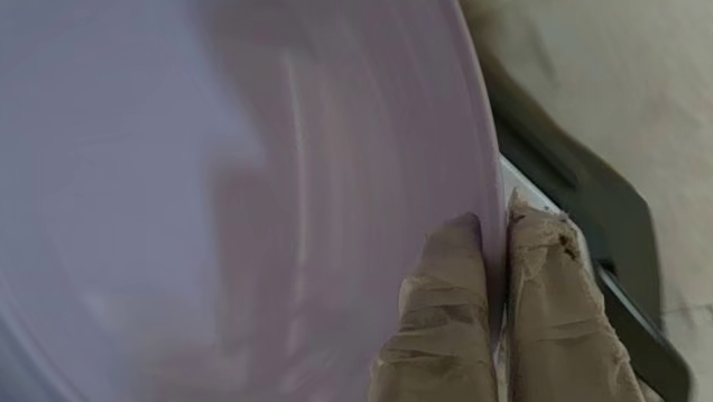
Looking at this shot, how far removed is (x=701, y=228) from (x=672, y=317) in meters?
0.102

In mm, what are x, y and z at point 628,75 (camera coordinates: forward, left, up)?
(621, -237, 109)

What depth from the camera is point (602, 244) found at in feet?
1.488

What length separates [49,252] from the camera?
0.707 feet

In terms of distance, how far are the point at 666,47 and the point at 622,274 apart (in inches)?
9.03

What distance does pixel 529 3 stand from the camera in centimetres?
64.6

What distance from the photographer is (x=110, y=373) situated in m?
0.213

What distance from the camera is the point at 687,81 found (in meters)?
0.596

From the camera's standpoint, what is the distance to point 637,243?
52.9cm

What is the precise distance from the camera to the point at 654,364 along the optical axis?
46.9 cm

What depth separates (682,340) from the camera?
68.6 centimetres

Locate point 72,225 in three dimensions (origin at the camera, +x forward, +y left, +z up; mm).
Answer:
(214, 79, -7)
